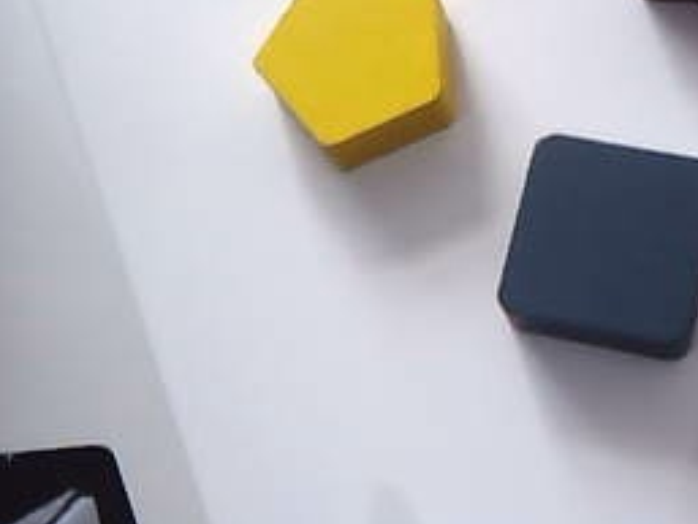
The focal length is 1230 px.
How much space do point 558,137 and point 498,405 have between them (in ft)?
0.160

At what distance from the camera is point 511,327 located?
8.64 inches

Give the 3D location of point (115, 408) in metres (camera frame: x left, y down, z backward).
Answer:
(0.044, 0.028, -0.241)

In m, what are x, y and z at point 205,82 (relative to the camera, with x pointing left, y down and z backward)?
(0.028, -0.035, -0.246)

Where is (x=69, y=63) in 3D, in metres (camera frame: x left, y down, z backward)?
(0.055, -0.039, -0.255)

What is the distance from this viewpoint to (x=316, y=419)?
0.227 metres

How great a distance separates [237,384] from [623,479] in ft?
0.240

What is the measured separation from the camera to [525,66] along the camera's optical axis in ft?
0.753

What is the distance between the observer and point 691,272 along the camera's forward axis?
0.197m

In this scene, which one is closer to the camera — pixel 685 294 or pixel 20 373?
pixel 685 294

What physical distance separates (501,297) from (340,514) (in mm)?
51

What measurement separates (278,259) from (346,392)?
0.093 ft

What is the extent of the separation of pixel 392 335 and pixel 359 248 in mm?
18

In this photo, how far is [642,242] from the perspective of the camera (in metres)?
0.201

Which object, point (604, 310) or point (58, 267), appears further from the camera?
point (58, 267)

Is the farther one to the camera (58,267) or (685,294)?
(58,267)

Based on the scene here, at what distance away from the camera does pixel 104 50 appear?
0.254 metres

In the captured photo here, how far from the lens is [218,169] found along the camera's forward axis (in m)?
0.241

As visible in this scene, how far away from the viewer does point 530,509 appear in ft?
0.699

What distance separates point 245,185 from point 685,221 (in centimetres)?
8.5

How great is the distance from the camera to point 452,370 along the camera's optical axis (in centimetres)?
22.1
